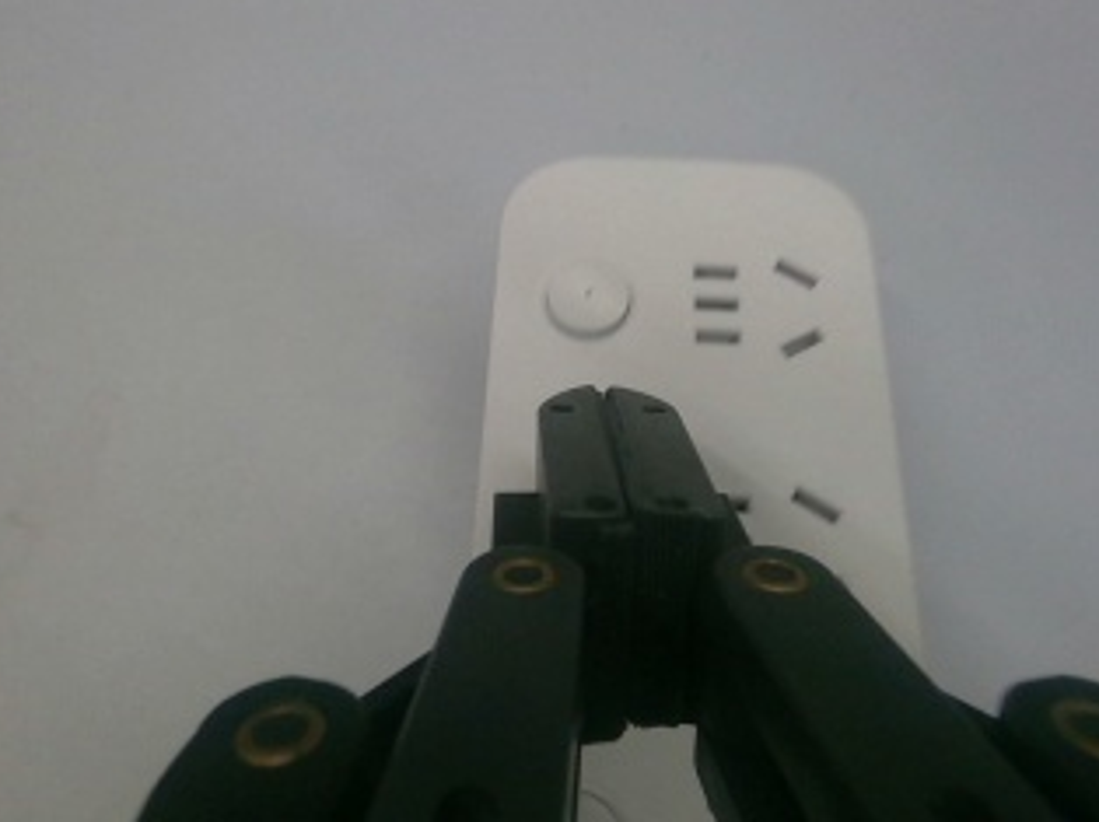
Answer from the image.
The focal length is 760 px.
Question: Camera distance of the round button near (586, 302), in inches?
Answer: 5.0

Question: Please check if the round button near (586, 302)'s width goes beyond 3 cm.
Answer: No

